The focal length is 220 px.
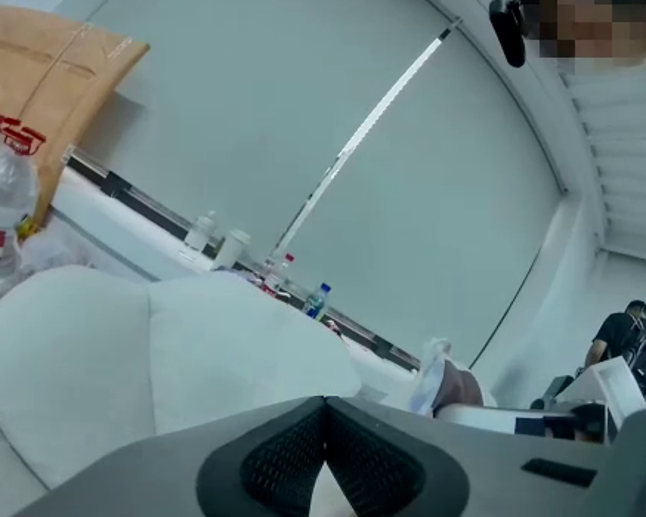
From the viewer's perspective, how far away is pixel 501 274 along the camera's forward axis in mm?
1536

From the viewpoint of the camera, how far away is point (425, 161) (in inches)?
48.33

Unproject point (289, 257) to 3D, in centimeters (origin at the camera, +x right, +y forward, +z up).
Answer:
(-13.6, 89.0, 0.4)

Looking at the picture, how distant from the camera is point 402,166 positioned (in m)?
1.19

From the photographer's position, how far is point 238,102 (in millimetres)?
949

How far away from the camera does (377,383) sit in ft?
3.51

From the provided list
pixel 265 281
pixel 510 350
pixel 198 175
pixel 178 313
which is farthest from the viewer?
pixel 510 350

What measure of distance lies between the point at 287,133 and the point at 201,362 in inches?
41.62

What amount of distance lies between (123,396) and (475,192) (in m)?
1.84

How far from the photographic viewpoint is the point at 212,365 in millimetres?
309

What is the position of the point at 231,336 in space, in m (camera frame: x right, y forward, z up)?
(-0.158, 0.351, -0.131)

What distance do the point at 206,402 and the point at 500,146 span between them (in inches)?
85.31

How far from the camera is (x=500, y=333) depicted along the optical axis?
161.7cm

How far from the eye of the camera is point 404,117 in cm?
116.3

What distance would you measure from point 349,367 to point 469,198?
4.632ft

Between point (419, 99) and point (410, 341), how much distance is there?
5.021ft

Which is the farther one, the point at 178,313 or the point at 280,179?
the point at 280,179

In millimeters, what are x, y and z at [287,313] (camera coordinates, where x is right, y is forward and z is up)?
(-76, 464, -118)

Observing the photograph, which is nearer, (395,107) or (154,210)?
(154,210)

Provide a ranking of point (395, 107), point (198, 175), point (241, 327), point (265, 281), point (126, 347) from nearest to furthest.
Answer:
point (126, 347)
point (241, 327)
point (265, 281)
point (198, 175)
point (395, 107)

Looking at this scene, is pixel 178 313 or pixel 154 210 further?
pixel 154 210

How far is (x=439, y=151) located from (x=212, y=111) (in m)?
1.26

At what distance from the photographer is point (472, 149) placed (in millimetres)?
1310
